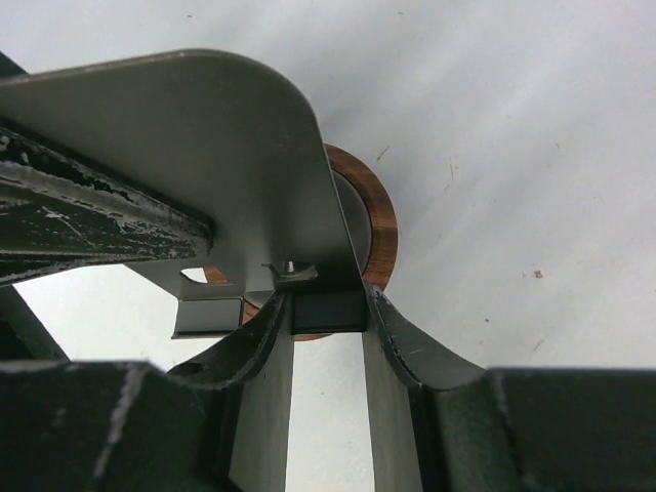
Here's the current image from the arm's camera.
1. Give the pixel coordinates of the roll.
not in frame
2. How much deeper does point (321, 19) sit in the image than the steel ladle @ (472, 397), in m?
not visible
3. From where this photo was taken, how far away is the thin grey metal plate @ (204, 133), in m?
0.072 m
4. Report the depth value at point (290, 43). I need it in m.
0.237 m
